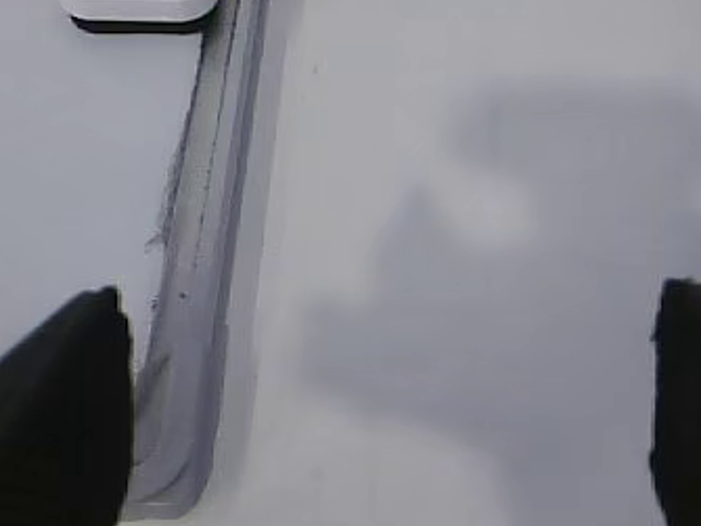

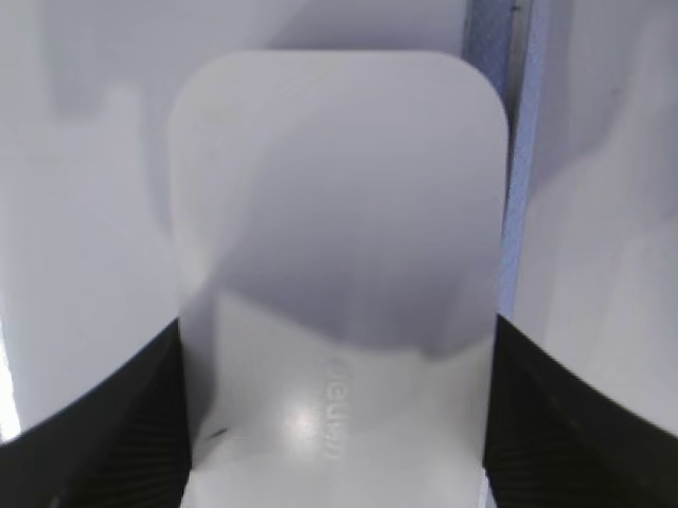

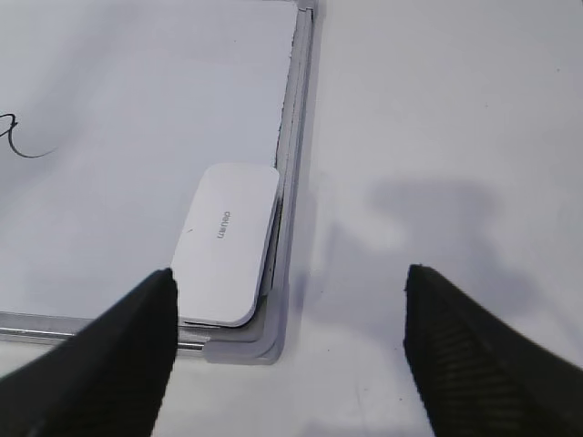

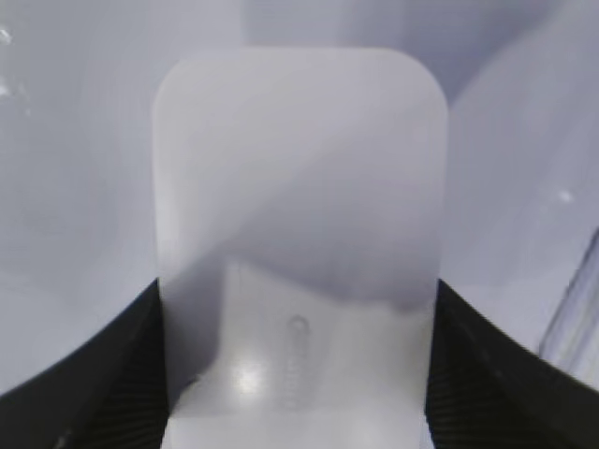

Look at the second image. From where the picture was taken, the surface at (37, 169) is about 5 inches away.
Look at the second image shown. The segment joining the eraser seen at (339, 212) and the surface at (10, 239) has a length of 3 inches.
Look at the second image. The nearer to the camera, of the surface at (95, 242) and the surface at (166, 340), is the surface at (166, 340).
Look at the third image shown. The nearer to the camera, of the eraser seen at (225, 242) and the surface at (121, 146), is the eraser seen at (225, 242).
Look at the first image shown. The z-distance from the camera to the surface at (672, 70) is 15 inches.
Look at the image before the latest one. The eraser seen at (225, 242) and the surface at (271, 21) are 13 inches apart.
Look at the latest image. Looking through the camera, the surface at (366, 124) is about 4 inches away.
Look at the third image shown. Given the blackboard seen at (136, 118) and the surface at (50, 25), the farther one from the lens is the surface at (50, 25).
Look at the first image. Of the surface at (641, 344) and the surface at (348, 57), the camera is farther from the surface at (348, 57).
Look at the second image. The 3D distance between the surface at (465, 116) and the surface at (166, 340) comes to 3 inches.
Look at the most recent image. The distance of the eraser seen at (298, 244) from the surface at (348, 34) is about 4 inches.
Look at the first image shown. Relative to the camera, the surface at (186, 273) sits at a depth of 13 inches.
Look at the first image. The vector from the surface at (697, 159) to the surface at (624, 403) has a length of 4 inches.
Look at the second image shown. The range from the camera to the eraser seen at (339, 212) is 4 inches.
